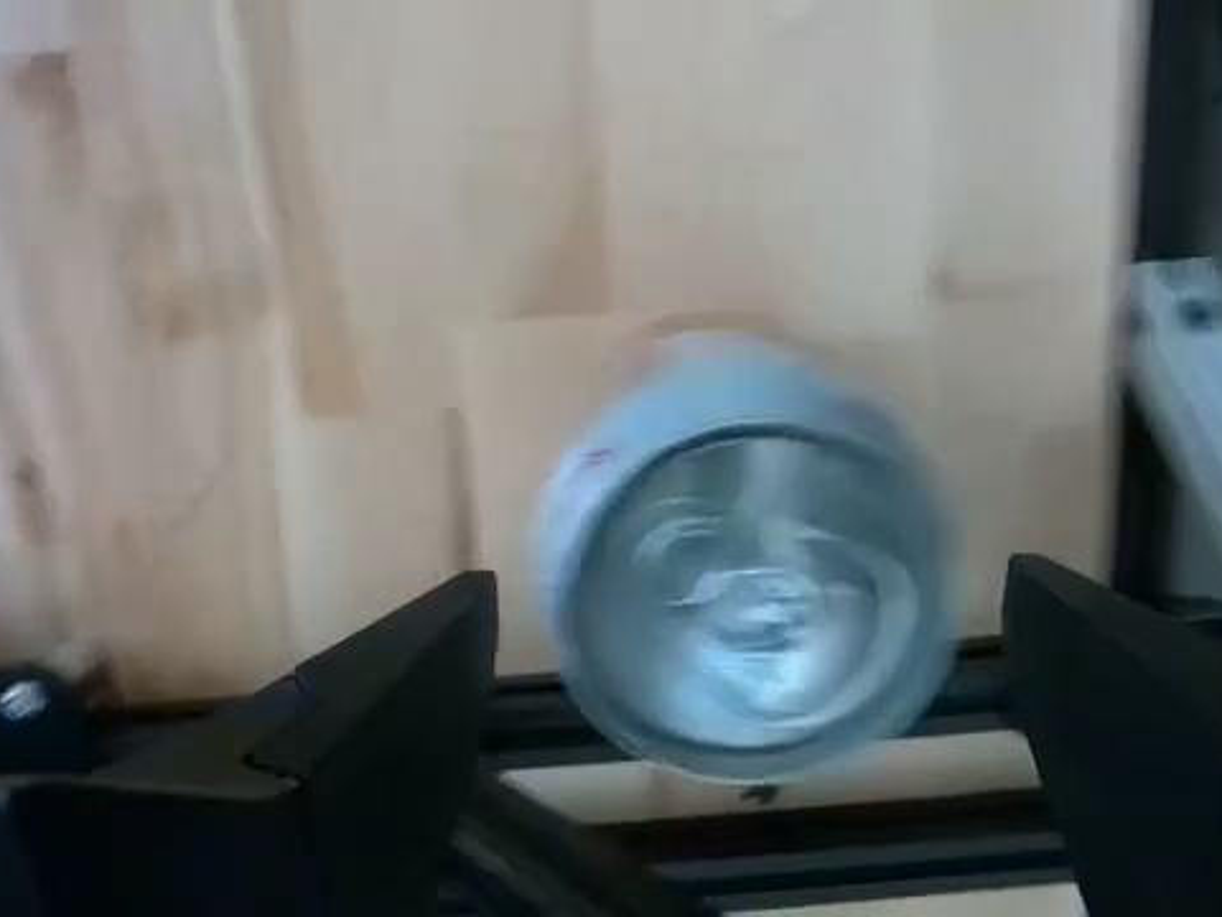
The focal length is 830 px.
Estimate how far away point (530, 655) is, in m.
0.245
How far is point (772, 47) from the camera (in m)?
0.211
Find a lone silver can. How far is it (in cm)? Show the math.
Position in the image: (747, 574)
Edges: (544, 626), (933, 487)
Span in pixels = √((933 - 544)² + (626 - 487)²) = 413 px
Actual span ≈ 5.7 cm
Distance from the camera = focal length × actual span / span in pixels = 830 × 5.7 / 413 = 11.5 cm
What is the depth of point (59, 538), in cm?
23.1
